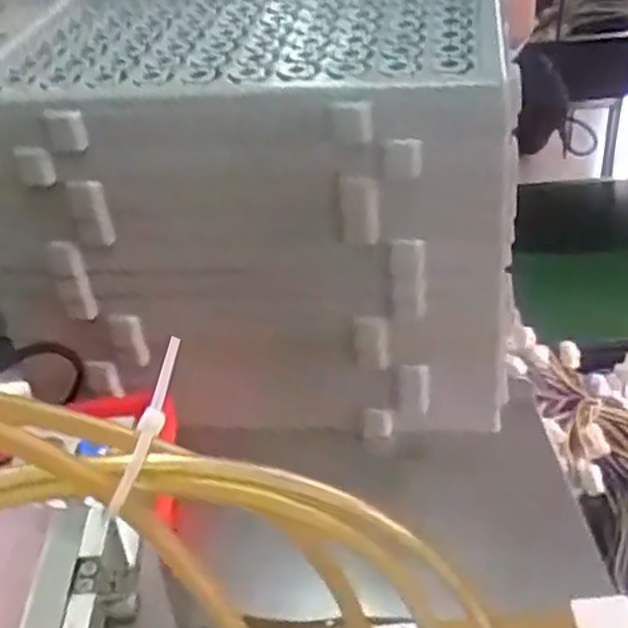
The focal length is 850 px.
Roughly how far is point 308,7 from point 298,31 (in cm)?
6.7

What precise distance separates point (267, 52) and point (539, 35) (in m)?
1.612

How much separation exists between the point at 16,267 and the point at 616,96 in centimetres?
201.8

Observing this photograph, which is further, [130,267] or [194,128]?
[130,267]

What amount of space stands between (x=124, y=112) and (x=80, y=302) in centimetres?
17.4

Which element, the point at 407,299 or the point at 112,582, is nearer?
the point at 112,582

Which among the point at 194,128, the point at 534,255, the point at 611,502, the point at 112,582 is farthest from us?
the point at 534,255

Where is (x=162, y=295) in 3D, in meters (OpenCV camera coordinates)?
(-0.118, -0.015, 0.663)

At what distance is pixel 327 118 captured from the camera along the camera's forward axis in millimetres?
538

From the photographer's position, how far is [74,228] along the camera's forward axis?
62.7 centimetres

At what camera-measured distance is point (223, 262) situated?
2.067 feet

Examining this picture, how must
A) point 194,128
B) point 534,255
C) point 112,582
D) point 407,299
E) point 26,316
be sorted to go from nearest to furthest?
point 112,582 < point 194,128 < point 407,299 < point 26,316 < point 534,255

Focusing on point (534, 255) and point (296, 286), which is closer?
point (296, 286)

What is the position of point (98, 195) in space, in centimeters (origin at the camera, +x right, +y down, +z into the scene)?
(-15.3, -8.4, 60.8)

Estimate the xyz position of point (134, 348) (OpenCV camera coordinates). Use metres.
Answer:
(-0.147, 0.028, 0.699)

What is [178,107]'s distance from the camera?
0.555m

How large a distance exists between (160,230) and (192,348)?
0.383 feet

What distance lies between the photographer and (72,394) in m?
0.698

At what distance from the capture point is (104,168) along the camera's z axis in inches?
23.42

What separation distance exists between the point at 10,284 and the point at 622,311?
99.7 cm

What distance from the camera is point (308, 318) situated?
2.146 feet

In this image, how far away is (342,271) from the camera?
61.8 centimetres

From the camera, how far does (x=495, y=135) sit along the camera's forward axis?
56.2cm
